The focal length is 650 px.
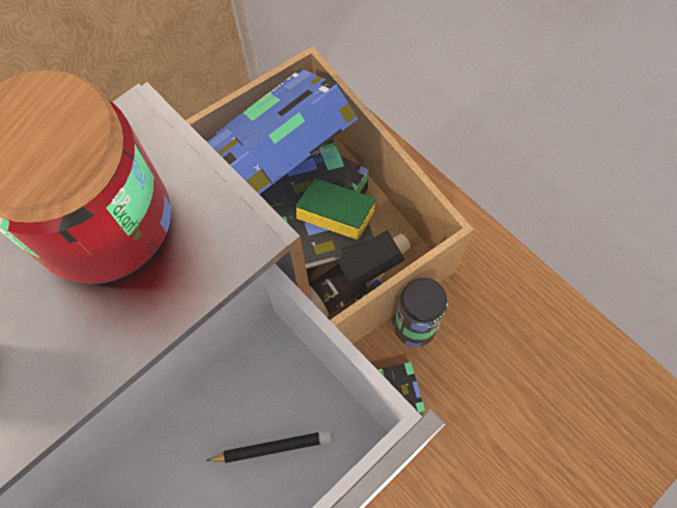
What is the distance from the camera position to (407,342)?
101.7 centimetres

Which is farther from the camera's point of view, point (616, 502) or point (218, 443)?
point (616, 502)

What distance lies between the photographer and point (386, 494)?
95.5 cm

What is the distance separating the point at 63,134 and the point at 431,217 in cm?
74.5

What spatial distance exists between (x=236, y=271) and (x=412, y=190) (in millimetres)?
653

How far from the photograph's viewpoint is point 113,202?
325 millimetres

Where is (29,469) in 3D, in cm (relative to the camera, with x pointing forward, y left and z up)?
(35.8, 17.0, -11.8)

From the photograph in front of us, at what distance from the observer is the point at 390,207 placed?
1125mm

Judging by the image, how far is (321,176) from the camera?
1.030 meters

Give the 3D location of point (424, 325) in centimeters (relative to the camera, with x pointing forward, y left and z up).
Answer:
(91.4, -12.0, -9.9)

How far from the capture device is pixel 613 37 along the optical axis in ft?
6.913

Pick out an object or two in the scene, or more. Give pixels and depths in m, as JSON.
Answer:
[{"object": "jar", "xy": [62, 176], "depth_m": 0.305}, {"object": "pen", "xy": [273, 447], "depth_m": 0.496}]

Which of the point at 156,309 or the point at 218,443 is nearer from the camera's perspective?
the point at 156,309

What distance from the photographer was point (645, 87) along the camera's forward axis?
80.07 inches

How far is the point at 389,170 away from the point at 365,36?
1223 mm

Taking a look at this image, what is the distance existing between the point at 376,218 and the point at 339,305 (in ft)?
0.600

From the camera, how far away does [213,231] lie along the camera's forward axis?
0.402 m
